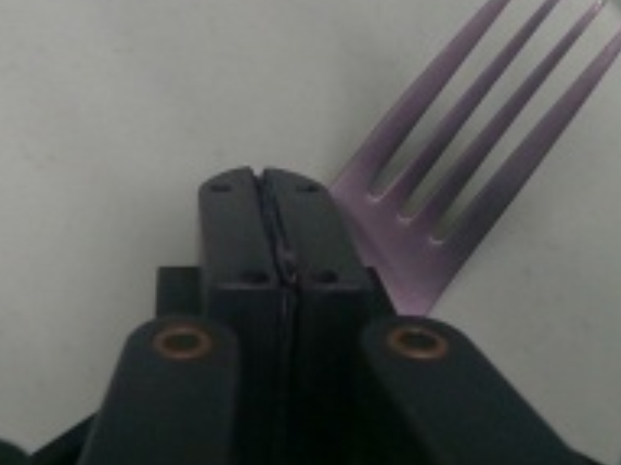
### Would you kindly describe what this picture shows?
A black gripper with its jaws closed is in front of a purplish, shiny fork on a plain pale grey surface.

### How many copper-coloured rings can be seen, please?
Two rings.

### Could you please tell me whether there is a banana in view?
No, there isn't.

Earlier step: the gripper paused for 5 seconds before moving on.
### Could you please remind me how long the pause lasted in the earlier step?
The pause lasted 5 seconds.

### please estimate depth for the metal fork at column 489, row 144
In cm, please.
~12.3 cm

### Estimate the distance that separates the metal fork at column 489, row 144 and the spot at column 128, row 365. In cm, please.
~7.8 cm

